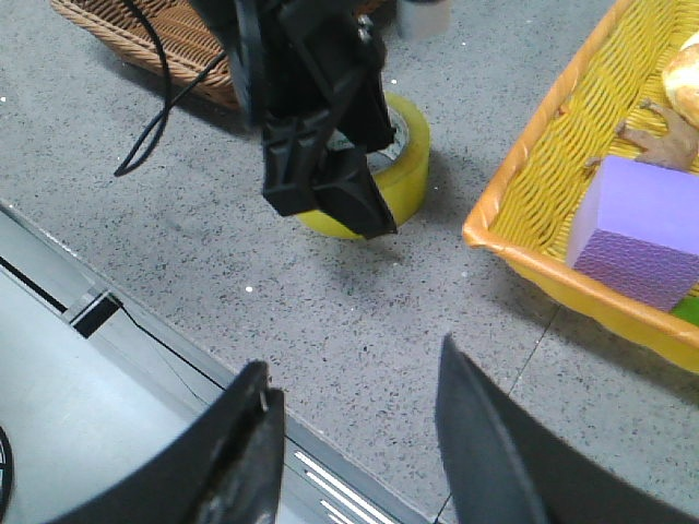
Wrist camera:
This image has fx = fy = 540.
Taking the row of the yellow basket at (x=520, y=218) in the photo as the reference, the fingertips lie below it.
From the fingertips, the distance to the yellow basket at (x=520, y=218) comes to 24 centimeters.
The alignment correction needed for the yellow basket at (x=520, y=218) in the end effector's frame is 10 centimeters to the right and 3 centimeters down.
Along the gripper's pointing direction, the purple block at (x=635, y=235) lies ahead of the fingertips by 17 centimeters.
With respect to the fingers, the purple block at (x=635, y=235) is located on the right.
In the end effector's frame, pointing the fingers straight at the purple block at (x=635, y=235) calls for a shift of 15 centimeters to the right and 2 centimeters down.
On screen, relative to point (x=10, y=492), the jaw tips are higher.
